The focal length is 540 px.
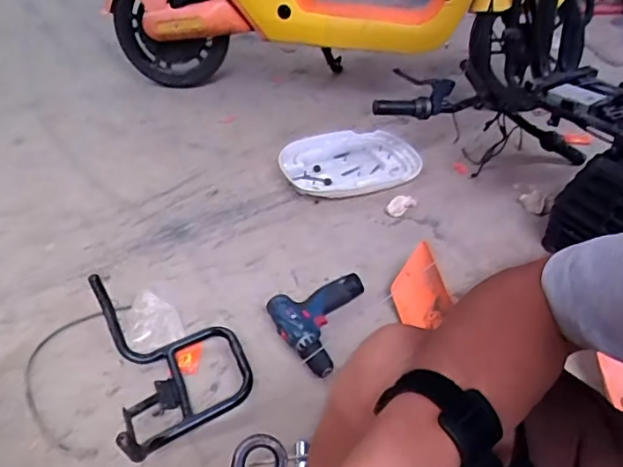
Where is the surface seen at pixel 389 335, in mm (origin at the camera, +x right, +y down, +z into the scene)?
(61, 79, 416)

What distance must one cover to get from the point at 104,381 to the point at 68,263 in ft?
1.083

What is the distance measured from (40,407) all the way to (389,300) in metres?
0.634

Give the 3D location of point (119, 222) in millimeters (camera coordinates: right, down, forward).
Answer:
(-457, -26, 1301)

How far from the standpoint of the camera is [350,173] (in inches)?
59.22

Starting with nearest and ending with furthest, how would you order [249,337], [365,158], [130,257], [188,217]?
[249,337] < [130,257] < [188,217] < [365,158]

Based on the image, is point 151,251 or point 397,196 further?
point 397,196

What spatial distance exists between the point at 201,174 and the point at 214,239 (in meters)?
0.301

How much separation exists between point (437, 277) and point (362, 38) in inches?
43.85

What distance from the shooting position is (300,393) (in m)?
0.927

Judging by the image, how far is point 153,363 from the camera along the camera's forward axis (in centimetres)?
95.7

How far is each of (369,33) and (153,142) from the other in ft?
2.614

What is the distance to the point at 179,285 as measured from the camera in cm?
111.1

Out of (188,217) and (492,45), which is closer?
(188,217)

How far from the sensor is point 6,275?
114.8cm

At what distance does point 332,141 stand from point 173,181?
0.484 metres

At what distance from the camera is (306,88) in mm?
2126

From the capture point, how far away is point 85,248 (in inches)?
48.57

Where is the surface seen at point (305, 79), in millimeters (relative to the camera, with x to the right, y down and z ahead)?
(-25, -628, 2209)

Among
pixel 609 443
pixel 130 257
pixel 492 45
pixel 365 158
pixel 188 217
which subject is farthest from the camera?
pixel 492 45

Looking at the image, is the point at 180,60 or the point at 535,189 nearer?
the point at 535,189

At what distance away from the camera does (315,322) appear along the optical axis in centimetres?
99.6

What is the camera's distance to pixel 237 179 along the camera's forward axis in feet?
4.842
